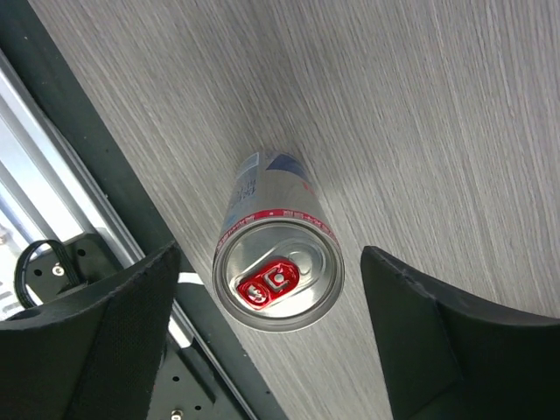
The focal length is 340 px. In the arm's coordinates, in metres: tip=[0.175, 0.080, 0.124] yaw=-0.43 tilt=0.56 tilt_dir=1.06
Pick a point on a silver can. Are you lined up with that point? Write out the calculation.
Silver can: at (280, 284)
Where the gripper would land: (273, 253)
Offset right in the picture: about 0.002 m
Offset up in the picture: about -0.004 m
Picture right, in the arm's axes = (cos(yaw), sin(yaw)) = (cos(-0.43), sin(-0.43)) = (0.909, -0.417)
Picture up, in the arm's axes = (-sin(yaw), cos(yaw)) = (0.417, 0.909)
Move = offset right * picture right + offset up * picture up = 0.002 * (0.909, -0.417) + (-0.004) * (0.417, 0.909) = (0.000, -0.004) m
Target = tip + move = (0.175, 0.080) + (0.000, -0.004) = (0.175, 0.076) m
Distance to move = sqrt(0.000^2 + (-0.004)^2) = 0.004 m
Lined up (within 0.02 m)? 0.004 < 0.02, so yes
